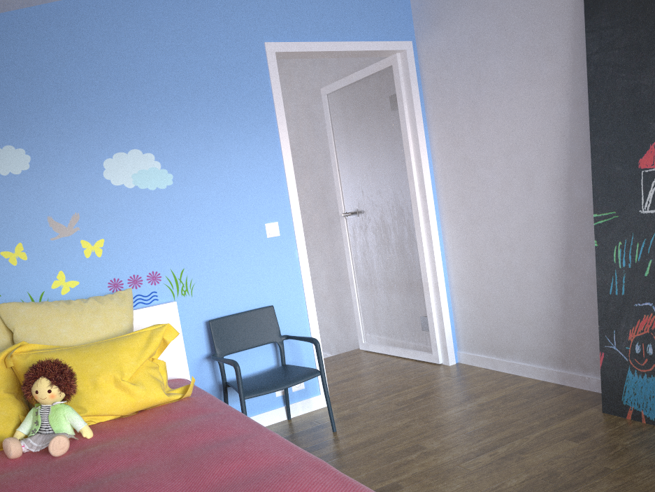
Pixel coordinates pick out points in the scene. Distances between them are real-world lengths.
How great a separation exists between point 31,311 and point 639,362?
8.80 feet

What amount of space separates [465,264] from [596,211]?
115 centimetres

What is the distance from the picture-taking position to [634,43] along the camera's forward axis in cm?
269

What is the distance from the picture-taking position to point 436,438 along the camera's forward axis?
2.92m

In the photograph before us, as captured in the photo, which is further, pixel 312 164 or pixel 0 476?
pixel 312 164

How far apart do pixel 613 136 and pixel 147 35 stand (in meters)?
2.32

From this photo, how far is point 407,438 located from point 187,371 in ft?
3.83

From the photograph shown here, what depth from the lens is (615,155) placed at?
280 centimetres

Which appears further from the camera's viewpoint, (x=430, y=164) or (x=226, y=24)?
(x=430, y=164)

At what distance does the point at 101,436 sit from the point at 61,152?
4.77 ft

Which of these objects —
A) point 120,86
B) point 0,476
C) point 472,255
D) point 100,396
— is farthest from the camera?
point 472,255

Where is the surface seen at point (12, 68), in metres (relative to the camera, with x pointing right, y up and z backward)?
(-1.46, 0.82, -2.91)

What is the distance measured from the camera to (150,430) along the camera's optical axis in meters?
2.24

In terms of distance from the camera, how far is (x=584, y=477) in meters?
2.32

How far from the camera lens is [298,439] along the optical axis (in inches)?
125

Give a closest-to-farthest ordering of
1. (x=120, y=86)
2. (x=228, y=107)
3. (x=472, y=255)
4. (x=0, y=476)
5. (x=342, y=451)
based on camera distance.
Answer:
(x=0, y=476) → (x=342, y=451) → (x=120, y=86) → (x=228, y=107) → (x=472, y=255)

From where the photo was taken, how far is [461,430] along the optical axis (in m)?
2.97

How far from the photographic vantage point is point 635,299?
8.99 feet

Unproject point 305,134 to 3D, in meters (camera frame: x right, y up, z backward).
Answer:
(-0.19, 0.98, -5.53)

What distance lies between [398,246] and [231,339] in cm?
153

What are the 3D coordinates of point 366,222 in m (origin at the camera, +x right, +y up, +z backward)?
(0.29, 0.18, -4.61)

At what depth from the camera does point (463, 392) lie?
11.6 ft

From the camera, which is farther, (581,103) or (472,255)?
(472,255)
